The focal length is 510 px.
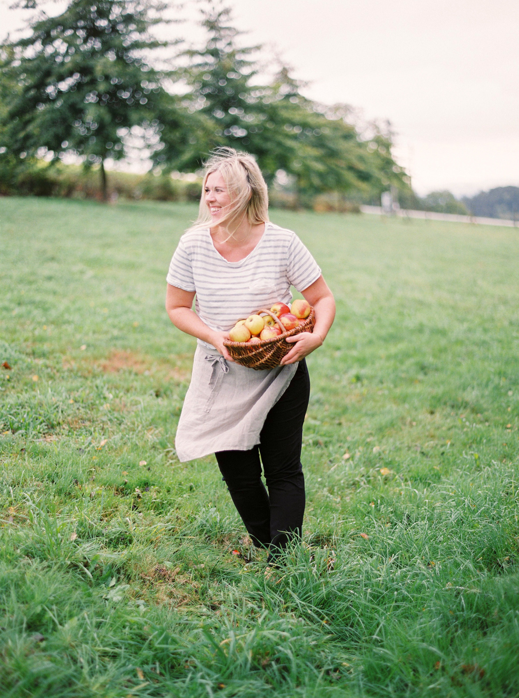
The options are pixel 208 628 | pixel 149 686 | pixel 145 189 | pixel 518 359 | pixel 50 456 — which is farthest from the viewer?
pixel 145 189

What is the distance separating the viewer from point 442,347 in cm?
670

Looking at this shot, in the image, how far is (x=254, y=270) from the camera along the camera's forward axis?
249 cm

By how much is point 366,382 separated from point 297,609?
3.61 metres

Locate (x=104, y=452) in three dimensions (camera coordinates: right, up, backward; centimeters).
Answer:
(-110, -73, -361)

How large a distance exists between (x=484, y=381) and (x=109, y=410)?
3.88 meters

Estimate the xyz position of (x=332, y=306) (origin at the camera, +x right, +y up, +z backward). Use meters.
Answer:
(0.38, 0.22, -2.66)

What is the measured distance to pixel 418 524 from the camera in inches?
116

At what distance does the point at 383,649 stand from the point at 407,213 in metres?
48.5

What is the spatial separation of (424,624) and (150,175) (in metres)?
26.5

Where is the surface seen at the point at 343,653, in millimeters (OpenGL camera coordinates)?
(341, -1241, -2082)

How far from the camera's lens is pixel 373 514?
3180mm

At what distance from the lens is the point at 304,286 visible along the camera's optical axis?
262cm

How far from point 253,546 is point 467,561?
114cm

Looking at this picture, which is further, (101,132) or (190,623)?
(101,132)

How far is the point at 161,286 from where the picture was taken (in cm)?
878

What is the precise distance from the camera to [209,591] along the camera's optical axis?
247cm

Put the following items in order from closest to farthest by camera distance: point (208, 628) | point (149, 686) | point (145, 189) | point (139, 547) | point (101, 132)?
1. point (149, 686)
2. point (208, 628)
3. point (139, 547)
4. point (101, 132)
5. point (145, 189)

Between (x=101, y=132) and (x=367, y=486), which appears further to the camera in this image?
(x=101, y=132)

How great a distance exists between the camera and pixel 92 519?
2.77 metres

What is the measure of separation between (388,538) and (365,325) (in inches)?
200

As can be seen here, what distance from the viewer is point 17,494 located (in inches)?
114

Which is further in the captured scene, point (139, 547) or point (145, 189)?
point (145, 189)
